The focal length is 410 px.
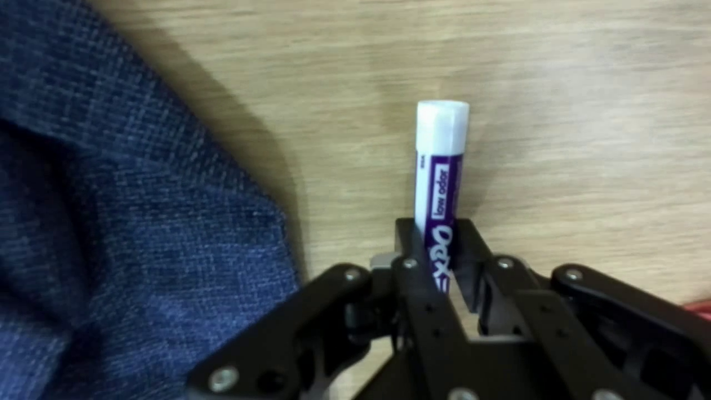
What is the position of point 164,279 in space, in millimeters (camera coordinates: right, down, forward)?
(-89, 36, 187)

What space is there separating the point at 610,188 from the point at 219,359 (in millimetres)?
172

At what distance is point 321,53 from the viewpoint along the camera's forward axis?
6.17 inches

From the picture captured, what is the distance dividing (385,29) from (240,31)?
55mm

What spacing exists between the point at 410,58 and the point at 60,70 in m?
0.12

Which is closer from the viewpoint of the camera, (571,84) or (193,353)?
(571,84)

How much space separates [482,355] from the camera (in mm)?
90

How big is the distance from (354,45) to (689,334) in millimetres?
134

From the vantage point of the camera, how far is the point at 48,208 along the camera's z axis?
0.516ft

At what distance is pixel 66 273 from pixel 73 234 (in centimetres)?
1.6

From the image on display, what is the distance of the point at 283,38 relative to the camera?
0.15 meters

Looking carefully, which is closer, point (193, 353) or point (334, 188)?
point (334, 188)

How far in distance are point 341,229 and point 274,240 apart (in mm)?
30

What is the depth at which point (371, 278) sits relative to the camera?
126 millimetres

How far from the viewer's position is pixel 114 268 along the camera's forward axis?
186 mm

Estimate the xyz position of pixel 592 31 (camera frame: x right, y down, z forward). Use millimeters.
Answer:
(89, -65, 155)

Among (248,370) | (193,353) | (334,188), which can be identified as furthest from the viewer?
(193,353)

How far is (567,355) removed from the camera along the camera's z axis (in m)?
0.08

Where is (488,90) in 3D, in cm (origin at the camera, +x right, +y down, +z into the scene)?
(5.2, -4.4, 16.3)

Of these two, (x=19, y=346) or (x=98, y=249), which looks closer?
(x=19, y=346)

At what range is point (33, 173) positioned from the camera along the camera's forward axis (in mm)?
153

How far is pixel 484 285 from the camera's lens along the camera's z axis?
132 millimetres

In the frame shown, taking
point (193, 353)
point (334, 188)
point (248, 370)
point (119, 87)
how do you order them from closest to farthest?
1. point (248, 370)
2. point (119, 87)
3. point (334, 188)
4. point (193, 353)
